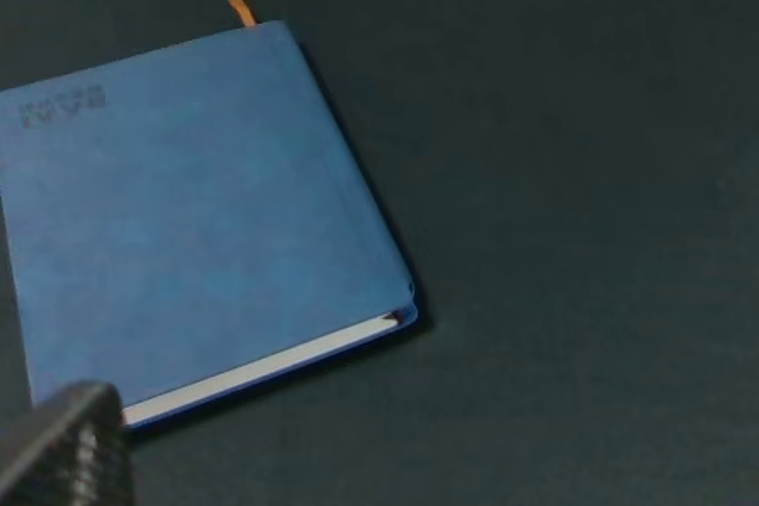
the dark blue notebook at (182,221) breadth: 15.4cm
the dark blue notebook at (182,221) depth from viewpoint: 46.1cm
